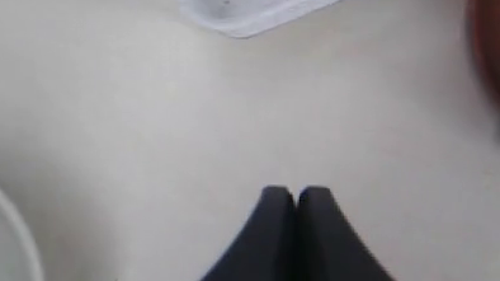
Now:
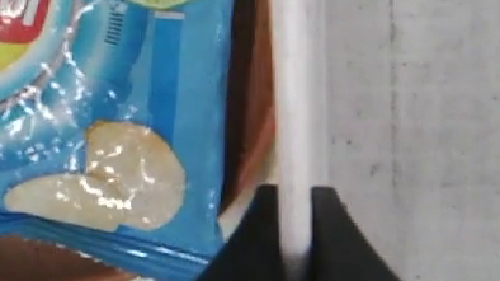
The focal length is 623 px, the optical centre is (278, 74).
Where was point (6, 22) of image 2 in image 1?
out of view
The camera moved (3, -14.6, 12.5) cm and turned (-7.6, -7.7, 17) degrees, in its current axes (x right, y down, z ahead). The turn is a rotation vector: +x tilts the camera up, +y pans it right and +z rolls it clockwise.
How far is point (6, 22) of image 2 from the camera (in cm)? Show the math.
Match in image 1: out of view, so can't triangulate
Depth ~ 13.8 cm
